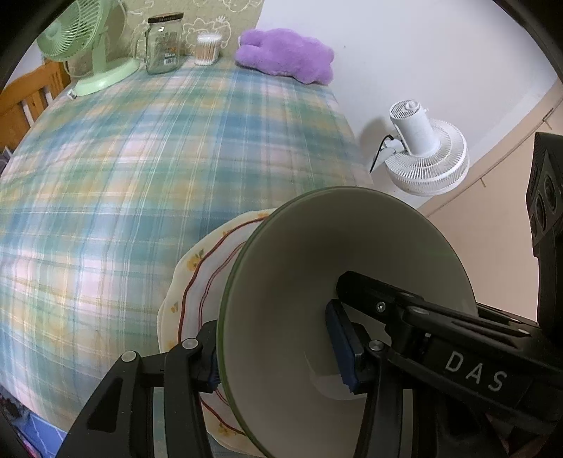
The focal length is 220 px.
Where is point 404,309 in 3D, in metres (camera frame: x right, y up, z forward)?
(0.050, -0.026, 0.077)

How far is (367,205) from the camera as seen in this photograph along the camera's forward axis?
103mm

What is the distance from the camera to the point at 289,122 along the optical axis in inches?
12.02

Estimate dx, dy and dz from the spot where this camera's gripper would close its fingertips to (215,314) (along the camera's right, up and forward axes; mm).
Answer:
(-44, -10, 1)

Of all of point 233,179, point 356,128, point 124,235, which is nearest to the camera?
point 124,235

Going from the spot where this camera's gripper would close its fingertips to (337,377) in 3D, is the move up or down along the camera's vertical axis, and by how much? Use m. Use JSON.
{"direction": "down", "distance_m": 0.043}

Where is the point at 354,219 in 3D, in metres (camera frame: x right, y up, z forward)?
(0.037, 0.013, 0.107)

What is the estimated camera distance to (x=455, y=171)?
1.329 ft

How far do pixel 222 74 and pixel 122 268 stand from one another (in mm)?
405

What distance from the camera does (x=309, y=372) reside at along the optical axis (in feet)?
0.333

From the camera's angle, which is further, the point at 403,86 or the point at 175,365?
the point at 403,86

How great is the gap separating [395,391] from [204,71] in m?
0.526

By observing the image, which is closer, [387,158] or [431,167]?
[431,167]

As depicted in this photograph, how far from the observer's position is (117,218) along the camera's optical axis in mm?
171

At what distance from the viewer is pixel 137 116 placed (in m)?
0.227

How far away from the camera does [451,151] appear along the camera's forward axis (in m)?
0.414

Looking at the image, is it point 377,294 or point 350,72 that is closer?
point 377,294

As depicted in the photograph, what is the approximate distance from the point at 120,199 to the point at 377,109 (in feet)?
2.384

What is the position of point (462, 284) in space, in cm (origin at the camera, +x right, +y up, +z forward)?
(9.9, -2.1, 8.8)

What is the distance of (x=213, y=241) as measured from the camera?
15.3 cm

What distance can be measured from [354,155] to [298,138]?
0.096 meters

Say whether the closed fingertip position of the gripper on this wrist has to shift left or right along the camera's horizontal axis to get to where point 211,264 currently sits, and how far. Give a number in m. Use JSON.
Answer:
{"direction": "left", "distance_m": 0.047}

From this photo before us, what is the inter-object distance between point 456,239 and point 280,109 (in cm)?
102.9

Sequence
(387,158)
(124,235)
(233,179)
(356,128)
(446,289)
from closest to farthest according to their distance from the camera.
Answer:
1. (446,289)
2. (124,235)
3. (233,179)
4. (387,158)
5. (356,128)

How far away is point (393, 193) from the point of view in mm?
1011

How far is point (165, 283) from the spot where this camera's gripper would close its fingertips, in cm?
10.9

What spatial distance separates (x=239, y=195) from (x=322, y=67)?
399 mm
